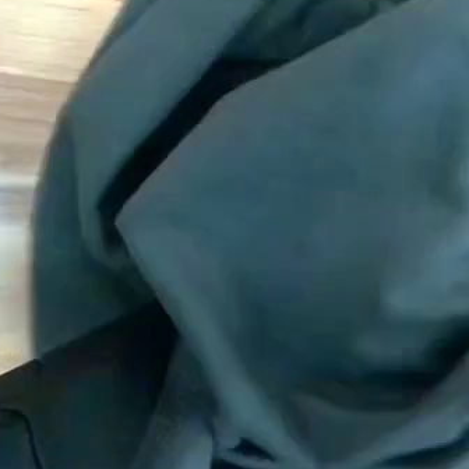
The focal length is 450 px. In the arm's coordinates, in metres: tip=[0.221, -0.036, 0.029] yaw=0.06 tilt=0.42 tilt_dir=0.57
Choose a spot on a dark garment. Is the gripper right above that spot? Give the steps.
Dark garment: pixel (360, 256)
Spot straight below the gripper: (335, 324)
Error right in the picture ≈ -0.004 m
Error up in the picture ≈ 0.020 m
Picture right, in the arm's axes = (cos(yaw), sin(yaw)) = (cos(0.06), sin(0.06)) = (0.998, 0.060)
Picture up, in the arm's axes = (-sin(yaw), cos(yaw)) = (-0.060, 0.998)
Move = error right × picture right + error up × picture up = -0.004 × (0.998, 0.060) + 0.020 × (-0.060, 0.998) = (-0.005, 0.020) m
Target = tip + move = (0.221, -0.036) + (-0.005, 0.020) = (0.216, -0.016) m
Length of the move = √((-0.005)² + 0.020²) = 0.021 m
Lined up (within 0.02 m)? 0.021 ≥ 0.02, so no
